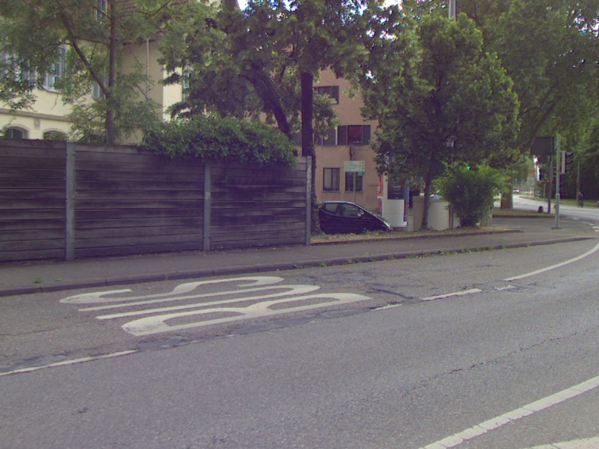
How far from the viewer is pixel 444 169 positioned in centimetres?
2108

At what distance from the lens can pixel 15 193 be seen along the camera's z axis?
990 centimetres

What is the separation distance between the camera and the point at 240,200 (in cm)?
1338

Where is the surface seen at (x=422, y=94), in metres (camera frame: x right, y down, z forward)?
(4.34, -4.45, 21.91)

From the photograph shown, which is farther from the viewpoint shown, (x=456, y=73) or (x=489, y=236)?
(x=456, y=73)

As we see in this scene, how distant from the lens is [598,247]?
17.1 meters

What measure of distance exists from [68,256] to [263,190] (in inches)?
187

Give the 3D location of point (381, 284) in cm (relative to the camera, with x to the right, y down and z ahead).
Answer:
(130, 93, 999)

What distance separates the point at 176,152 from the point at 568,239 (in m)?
12.7

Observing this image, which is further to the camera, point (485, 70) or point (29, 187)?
point (485, 70)

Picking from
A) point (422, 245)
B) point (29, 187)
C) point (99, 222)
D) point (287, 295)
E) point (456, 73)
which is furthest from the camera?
point (456, 73)

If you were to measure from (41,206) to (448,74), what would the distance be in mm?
14148

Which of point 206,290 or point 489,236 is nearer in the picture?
point 206,290

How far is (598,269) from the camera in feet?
42.2

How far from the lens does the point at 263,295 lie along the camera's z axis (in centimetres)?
859

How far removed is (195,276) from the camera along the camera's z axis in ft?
32.0

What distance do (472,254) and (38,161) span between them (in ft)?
31.6

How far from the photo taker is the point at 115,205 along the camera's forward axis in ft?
36.9

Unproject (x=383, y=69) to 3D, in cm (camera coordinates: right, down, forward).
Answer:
(240, -433, 1771)

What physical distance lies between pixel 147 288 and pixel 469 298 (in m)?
4.72

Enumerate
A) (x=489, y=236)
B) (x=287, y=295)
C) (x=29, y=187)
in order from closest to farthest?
(x=287, y=295)
(x=29, y=187)
(x=489, y=236)

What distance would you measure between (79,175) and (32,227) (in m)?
1.24

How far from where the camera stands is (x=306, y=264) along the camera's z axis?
11687 millimetres
